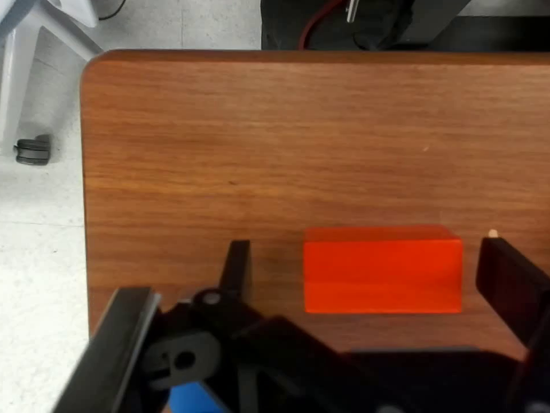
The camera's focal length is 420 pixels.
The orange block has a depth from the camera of 157 mm.
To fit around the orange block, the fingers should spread 35 mm.
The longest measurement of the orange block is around 58 mm.
